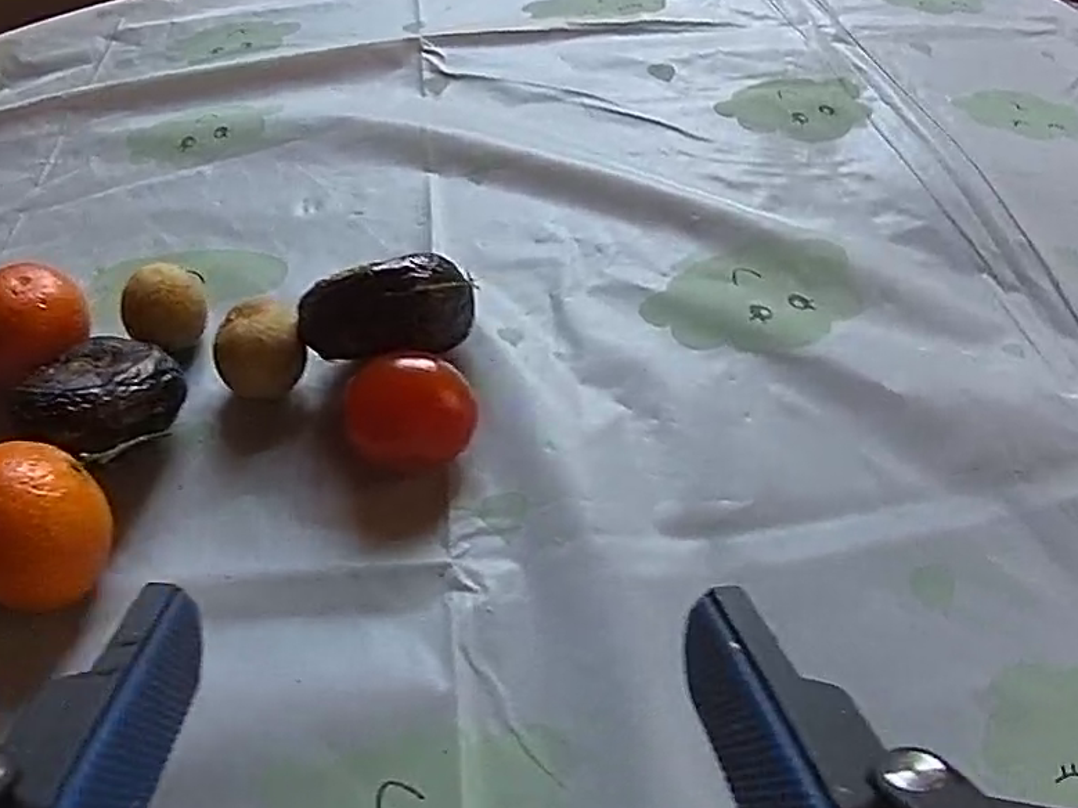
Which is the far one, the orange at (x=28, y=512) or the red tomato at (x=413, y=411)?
red tomato

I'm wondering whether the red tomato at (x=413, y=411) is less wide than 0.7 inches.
no

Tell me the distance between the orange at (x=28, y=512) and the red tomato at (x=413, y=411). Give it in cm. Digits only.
8.8

